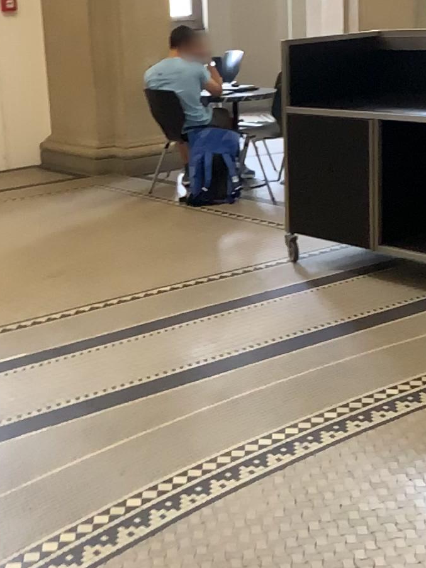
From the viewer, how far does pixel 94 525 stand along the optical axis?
2.82 meters

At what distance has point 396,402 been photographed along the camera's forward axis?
11.8 ft

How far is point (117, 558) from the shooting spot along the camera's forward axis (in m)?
2.66

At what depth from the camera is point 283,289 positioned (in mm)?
4996

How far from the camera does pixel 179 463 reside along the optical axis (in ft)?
10.5

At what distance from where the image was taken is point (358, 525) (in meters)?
2.80

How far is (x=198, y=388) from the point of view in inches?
151

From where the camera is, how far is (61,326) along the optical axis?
4596 millimetres
